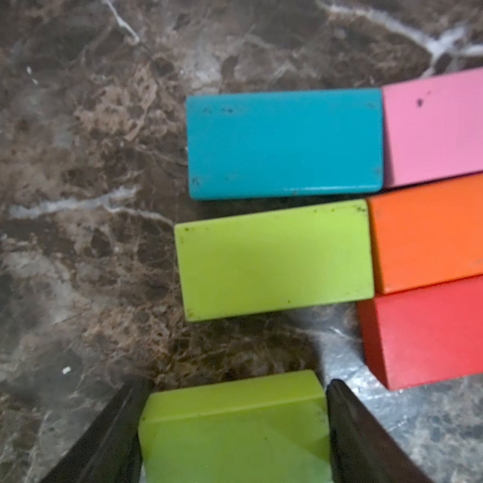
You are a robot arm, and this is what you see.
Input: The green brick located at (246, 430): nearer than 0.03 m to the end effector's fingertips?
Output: yes
